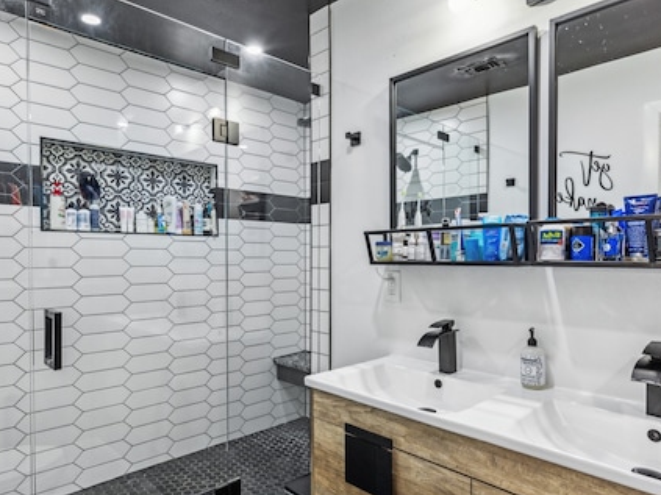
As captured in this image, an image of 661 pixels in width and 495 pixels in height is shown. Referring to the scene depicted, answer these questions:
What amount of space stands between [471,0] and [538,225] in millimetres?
882

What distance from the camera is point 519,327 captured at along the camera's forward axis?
5.06ft

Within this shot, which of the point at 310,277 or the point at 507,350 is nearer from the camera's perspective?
the point at 507,350

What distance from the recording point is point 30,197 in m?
2.19

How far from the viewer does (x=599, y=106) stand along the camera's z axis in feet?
4.51

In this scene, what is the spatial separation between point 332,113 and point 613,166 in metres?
1.30

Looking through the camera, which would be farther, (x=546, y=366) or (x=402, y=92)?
(x=402, y=92)

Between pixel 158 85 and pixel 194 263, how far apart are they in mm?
1022

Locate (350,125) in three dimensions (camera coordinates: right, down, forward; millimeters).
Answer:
(96, -566, 2143)

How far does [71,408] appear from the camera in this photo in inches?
91.5

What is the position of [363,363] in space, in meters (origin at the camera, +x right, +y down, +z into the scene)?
(0.14, 0.50, 1.95)

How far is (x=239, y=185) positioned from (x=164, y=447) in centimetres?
161

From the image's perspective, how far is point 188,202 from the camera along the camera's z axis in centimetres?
277

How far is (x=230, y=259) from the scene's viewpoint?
2.85 meters

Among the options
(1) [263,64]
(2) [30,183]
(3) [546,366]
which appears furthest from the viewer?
(1) [263,64]

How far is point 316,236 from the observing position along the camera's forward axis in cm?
232

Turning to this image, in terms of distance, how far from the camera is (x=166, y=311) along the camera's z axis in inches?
105

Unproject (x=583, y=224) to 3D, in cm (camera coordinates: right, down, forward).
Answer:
(72, -7, 130)

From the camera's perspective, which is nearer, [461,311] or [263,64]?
[461,311]

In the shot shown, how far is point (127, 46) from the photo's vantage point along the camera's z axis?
7.73ft

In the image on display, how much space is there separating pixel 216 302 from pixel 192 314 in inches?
6.2

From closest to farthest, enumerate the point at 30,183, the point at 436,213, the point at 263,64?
the point at 436,213 → the point at 30,183 → the point at 263,64

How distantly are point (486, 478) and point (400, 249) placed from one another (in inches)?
34.1
